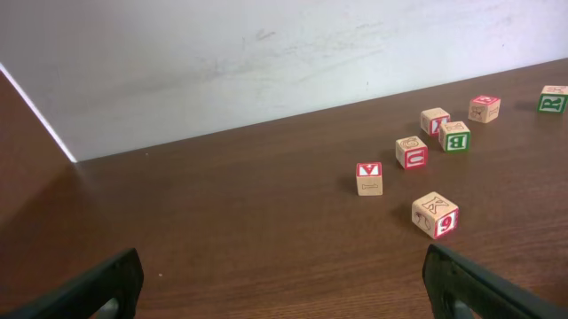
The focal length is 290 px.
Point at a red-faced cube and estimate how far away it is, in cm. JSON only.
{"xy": [411, 146], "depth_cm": 37.9}
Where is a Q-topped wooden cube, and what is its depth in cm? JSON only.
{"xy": [553, 100], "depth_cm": 41.4}
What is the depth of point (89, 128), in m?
0.646
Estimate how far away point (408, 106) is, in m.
0.546
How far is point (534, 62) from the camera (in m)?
0.572
